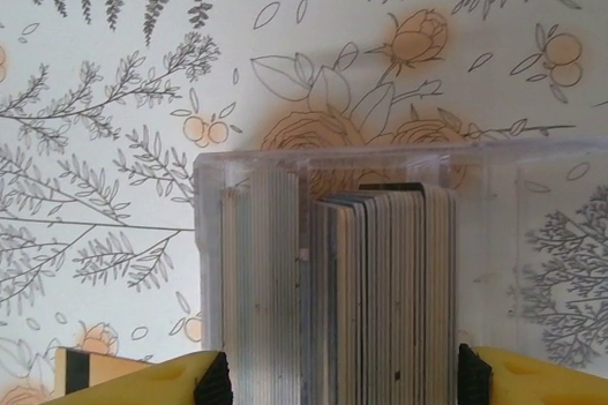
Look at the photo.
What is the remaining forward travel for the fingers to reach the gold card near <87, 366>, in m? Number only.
0.071
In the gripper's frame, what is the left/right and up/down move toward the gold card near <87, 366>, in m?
left by 0.106, then down by 0.072
